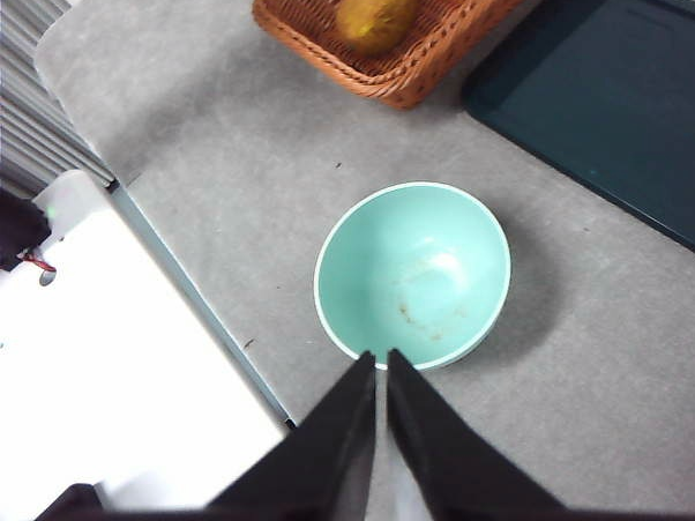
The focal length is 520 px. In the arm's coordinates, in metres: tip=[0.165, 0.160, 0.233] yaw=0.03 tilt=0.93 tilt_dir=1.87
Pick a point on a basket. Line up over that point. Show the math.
Basket: pixel (296, 4)
Where the gripper would land: (502, 468)
Error right in the image ≈ -0.133 m
Error up in the image ≈ 0.381 m
Image right, in the arm's axes = (cos(yaw), sin(yaw)) = (cos(0.03), sin(0.03)) = (1.000, 0.030)
Image up, in the arm's axes = (-sin(yaw), cos(yaw)) = (-0.030, 1.000)
Move = error right × image right + error up × image up = -0.133 × (1.000, 0.030) + 0.381 × (-0.030, 1.000) = (-0.144, 0.377) m
Target = tip + move = (0.165, 0.160) + (-0.144, 0.377) = (0.021, 0.537) m
Length of the move = √((-0.144)² + 0.377²) = 0.404 m
Lined up before moving (within 0.02 m)? 0.404 ≥ 0.02, so no
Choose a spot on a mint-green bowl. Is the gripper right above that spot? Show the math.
Mint-green bowl: pixel (411, 278)
Where the gripper would land: (502, 468)
Error right in the image ≈ -0.047 m
Error up in the image ≈ 0.121 m
Image right, in the arm's axes = (cos(yaw), sin(yaw)) = (cos(0.03), sin(0.03)) = (1.000, 0.030)
Image up, in the arm's axes = (-sin(yaw), cos(yaw)) = (-0.030, 1.000)
Move = error right × image right + error up × image up = -0.047 × (1.000, 0.030) + 0.121 × (-0.030, 1.000) = (-0.051, 0.120) m
Target = tip + move = (0.165, 0.160) + (-0.051, 0.120) = (0.114, 0.280) m
Length of the move = √((-0.051)² + 0.120²) = 0.130 m
Lined up (within 0.02 m)? 0.130 ≥ 0.02, so no
